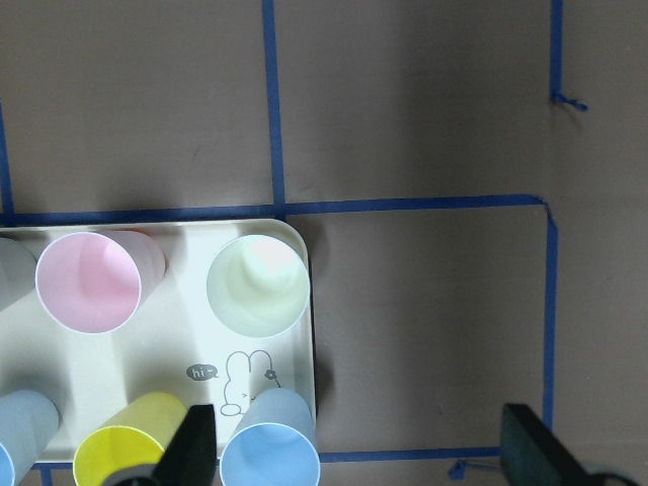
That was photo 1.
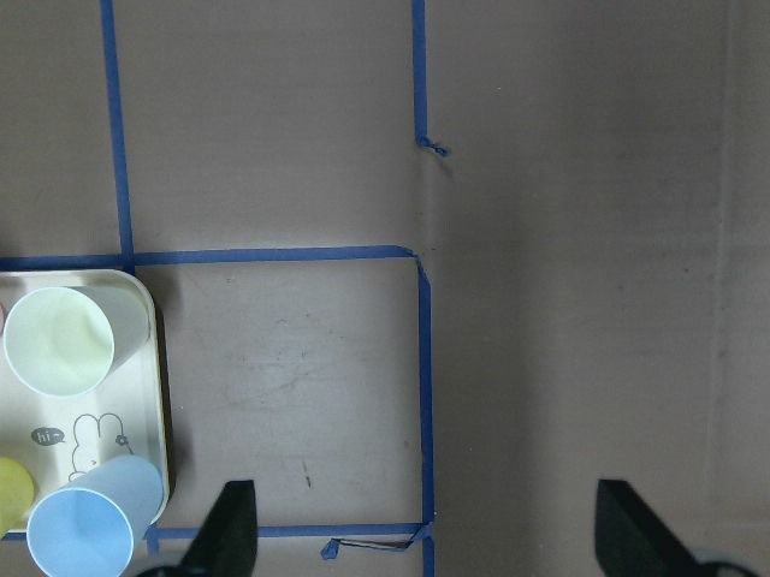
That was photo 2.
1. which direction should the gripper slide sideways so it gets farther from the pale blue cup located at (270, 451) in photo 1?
right
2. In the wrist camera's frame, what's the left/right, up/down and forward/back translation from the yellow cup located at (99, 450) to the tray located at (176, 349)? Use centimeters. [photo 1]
right by 4.6 cm, then up by 7.0 cm, then forward by 5.3 cm
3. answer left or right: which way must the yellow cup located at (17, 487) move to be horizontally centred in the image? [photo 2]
right
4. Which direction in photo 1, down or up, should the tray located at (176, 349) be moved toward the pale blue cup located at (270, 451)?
down
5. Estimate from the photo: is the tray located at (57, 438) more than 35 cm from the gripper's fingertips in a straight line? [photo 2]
yes
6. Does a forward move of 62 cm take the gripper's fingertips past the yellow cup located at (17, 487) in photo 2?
yes
